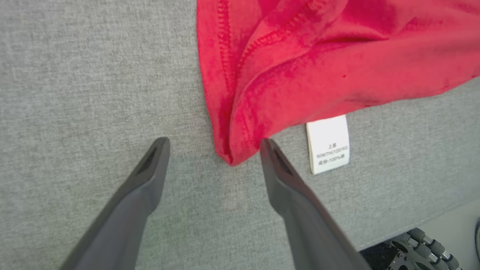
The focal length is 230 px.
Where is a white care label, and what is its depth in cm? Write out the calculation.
Location: (328, 136)
Edge pixels: (326, 119), (331, 168)
Size in the image = √((331 − 326)² + (168 − 119)²) = 49 px
True size ≈ 3.1 cm
Distance = focal length × true size ÷ size in the image = 230 × 3.1 ÷ 49 = 14.6 cm
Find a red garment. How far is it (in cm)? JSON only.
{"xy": [328, 44], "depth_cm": 12.9}
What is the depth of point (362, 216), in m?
0.15
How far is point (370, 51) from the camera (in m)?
0.13
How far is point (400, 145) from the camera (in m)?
0.15
